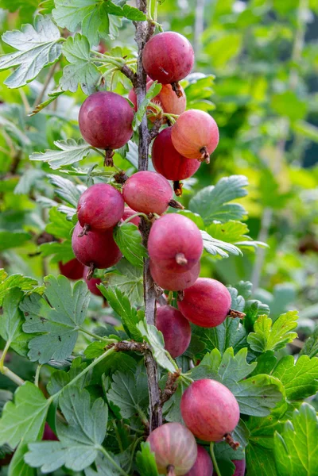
Please verify whether the lens is less than 400mm from the green leaf at (55, 318).
[A] Yes
[B] No
-> A
How far away does the gooseberry at (209, 409) sit from the point where this was shot?
[A] 239mm
[B] 359mm
-> A
Pixel (139, 389) is how far from the camera?
[A] 856mm
[B] 584mm
[C] 399mm
[D] 272mm
-> D
I want to know how far pixel (168, 402) is from the camera.
[A] 261mm
[B] 147mm
-> A
In three-dimensional space, how far apart are the green leaf at (55, 318) and the gooseberry at (209, 409)?
[A] 68mm
[B] 39mm
[C] 203mm
[D] 117mm
-> A
In this photo, does pixel (32, 39) lie less than 500mm from the point the shot was taken from?
[A] No
[B] Yes
-> B
